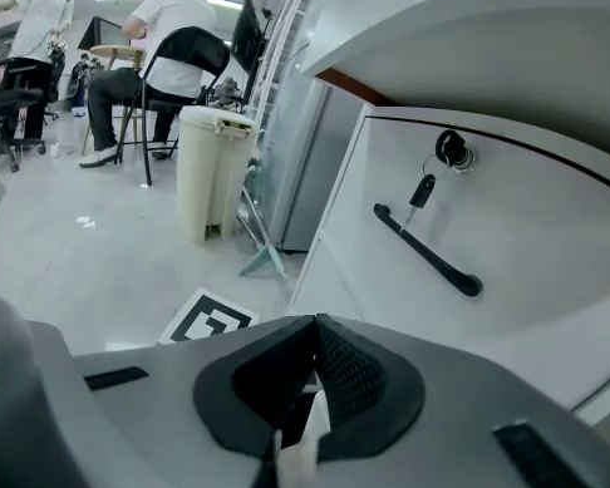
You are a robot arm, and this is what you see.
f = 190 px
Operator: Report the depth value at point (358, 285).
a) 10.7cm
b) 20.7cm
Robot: b
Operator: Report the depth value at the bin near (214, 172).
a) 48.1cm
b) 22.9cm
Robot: a
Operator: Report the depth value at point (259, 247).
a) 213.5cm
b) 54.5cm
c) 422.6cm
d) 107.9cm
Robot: b
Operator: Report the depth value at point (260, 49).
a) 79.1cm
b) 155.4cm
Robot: b
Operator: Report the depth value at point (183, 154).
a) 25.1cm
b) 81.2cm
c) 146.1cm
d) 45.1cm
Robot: d
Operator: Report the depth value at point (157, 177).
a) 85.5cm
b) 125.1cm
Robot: a
